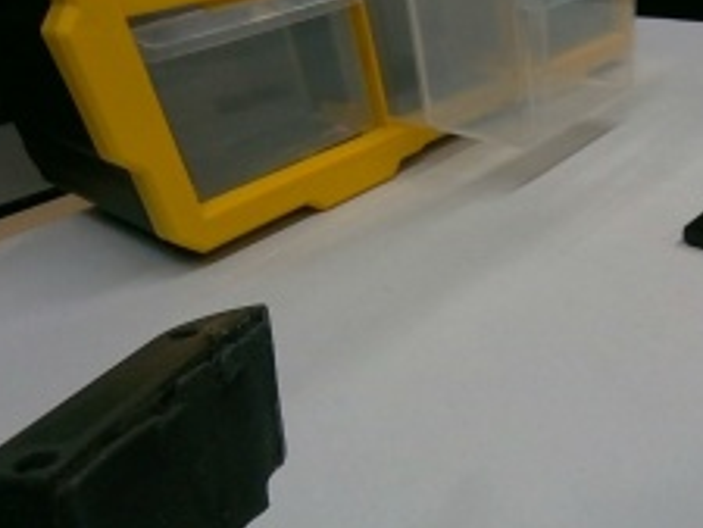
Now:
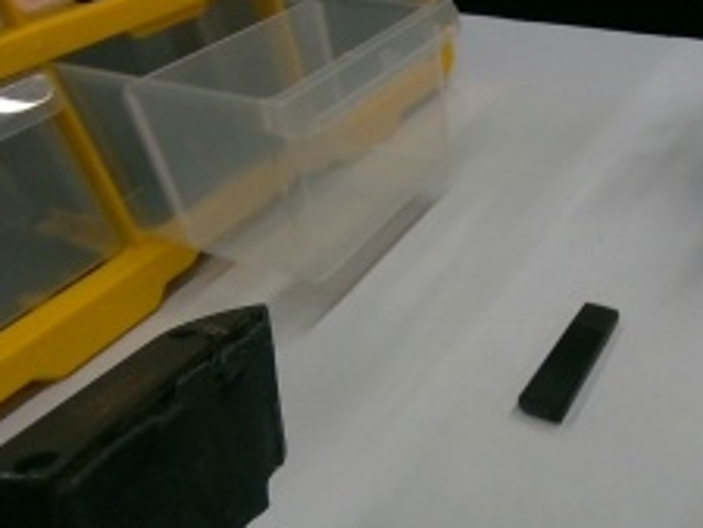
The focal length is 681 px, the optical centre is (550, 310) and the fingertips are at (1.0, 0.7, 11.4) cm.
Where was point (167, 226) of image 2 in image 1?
[411, 114]
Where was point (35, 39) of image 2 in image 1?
out of view
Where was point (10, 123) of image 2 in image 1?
[318, 7]
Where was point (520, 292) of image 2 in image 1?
[687, 177]
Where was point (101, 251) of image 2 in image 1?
[358, 127]
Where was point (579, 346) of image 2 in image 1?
out of view
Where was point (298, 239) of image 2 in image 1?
[522, 128]
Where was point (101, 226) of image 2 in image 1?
[362, 109]
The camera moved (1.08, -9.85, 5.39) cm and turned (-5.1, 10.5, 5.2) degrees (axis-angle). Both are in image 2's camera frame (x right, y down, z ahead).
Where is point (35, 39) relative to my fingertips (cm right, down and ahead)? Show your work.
Match in image 1: out of view, so can't triangulate
Estimated depth ≈ 24.1 cm
Right of the camera ≈ -18.4 cm
Down from the camera ≈ -9.7 cm
From the fingertips = (right, down, depth) − fingertips = (-18.4, -9.7, 24.1) − (1.0, 0.7, 11.4) = (-19.4, -10.4, 12.7) cm
Would closing now pinch that exact spot? no
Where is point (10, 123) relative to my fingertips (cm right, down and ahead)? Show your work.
Match in image 1: (318, 7)
Lens distortion: small
Corrected for the turn = (318, 7) rotated by (5.1, -10.5, -5.2) degrees = (118, -69)
Disparity in y = -69 − 123 = -192 px
Pixels from centre = -69 − 310 = -379 px
Depth = (focal length × move down − pixels from centre × move ahead) / disparity = (681 × (-9.85) − (-379) × 5.39) / (-192) = (-6707.85 − (-2042.81)) / (-192) = -4665.04 / (-192) = 24.3 cm
Right of the camera ≈ -19.5 cm
Down from the camera ≈ -6.7 cm
From the fingertips = (right, down, depth) − fingertips = (-19.5, -6.7, 24.3) − (1.0, 0.7, 11.4) = (-20.5, -7.4, 12.9) cm
Would closing now pinch that exact spot? no
